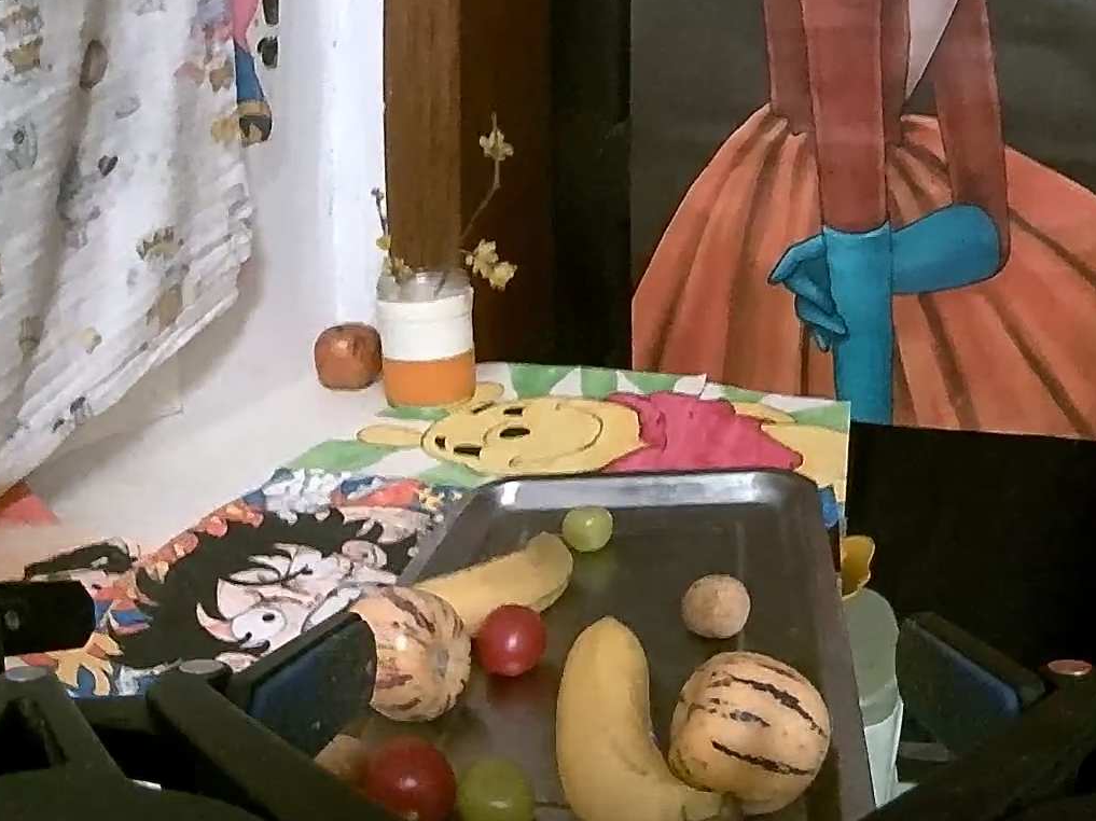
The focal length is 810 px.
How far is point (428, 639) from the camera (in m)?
0.28
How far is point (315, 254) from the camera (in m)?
0.73
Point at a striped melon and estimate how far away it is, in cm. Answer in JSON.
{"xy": [748, 736], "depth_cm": 22.0}
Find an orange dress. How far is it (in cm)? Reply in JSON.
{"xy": [1036, 347], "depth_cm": 81.6}
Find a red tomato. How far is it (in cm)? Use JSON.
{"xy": [515, 638], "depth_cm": 31.8}
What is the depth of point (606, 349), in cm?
95.4
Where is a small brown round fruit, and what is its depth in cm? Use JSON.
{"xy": [719, 604], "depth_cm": 32.9}
